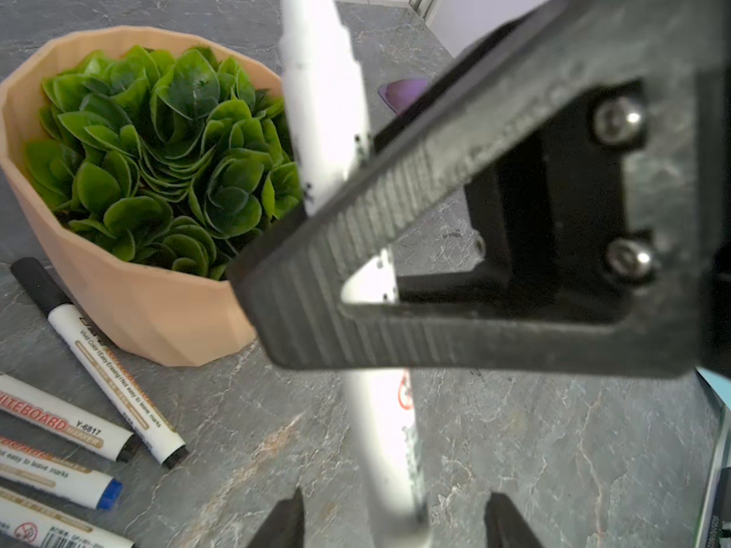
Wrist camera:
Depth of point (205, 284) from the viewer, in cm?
About 14.9 centimeters from the camera.
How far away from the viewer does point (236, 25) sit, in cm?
It's roughly 44.0 centimeters from the lens.
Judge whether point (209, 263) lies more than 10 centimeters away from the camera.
yes
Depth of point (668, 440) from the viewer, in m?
0.403 meters from the camera.
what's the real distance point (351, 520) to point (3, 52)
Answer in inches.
It comes to 15.3 inches.
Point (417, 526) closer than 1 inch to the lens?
no
